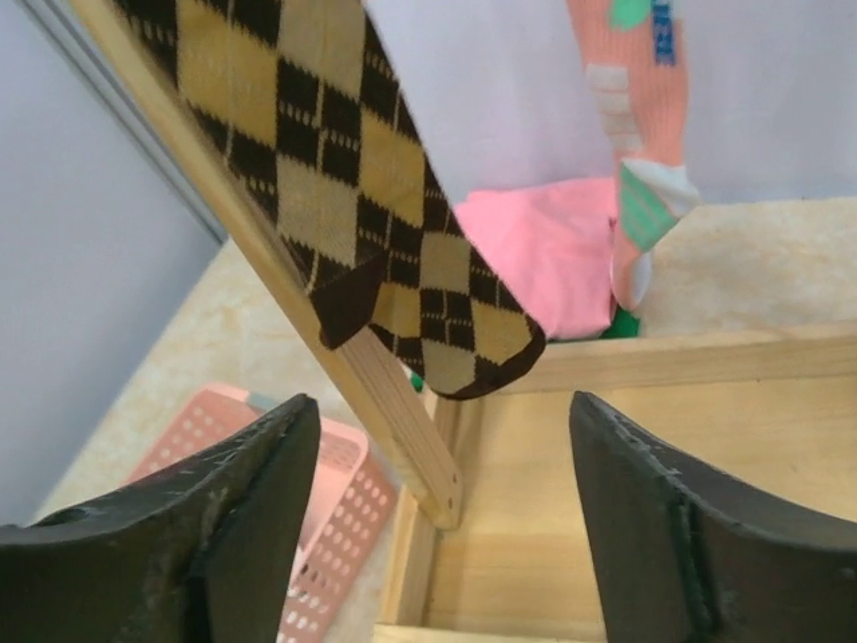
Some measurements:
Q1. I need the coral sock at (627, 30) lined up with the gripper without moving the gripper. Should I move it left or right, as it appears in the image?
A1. Left.

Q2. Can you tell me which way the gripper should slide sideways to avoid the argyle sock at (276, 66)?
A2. Right.

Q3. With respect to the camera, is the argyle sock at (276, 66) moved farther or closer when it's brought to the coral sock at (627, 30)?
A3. Farther.

